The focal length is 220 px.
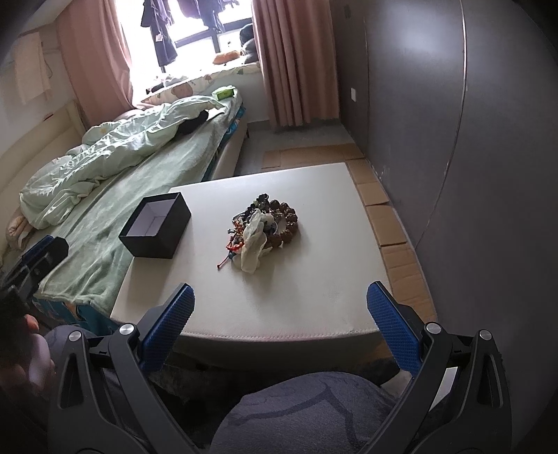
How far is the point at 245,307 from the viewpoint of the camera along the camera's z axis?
0.26 metres

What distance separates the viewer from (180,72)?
74.40 inches

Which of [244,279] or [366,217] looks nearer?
[244,279]

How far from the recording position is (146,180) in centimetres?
59.0

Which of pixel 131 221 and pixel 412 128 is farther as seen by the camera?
pixel 412 128

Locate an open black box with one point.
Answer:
(155, 225)

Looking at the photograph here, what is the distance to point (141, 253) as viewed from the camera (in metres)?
0.34

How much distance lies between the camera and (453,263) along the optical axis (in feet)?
1.61

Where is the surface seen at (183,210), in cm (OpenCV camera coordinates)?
(-18.8, -2.6, 38.9)

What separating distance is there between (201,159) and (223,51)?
2.18 meters

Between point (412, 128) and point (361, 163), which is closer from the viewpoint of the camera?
point (412, 128)

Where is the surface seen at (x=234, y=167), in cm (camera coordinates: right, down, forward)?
(-26.3, -32.8, 120.1)

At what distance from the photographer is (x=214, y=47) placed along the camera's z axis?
190.8cm

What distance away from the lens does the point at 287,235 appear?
1.071ft

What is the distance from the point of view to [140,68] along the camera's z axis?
154.2 centimetres

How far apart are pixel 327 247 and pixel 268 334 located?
0.496 feet

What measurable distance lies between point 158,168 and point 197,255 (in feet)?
1.55

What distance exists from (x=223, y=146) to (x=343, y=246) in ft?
3.23
